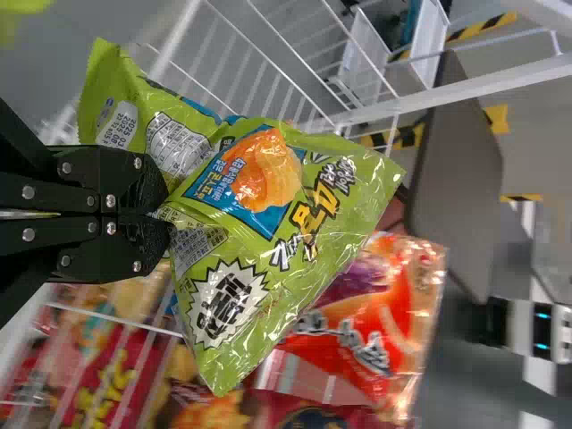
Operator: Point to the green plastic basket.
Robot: No green plastic basket in view, so I can't say.
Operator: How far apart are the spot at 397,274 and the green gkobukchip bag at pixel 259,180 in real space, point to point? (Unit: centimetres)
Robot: About 21.8 cm apart.
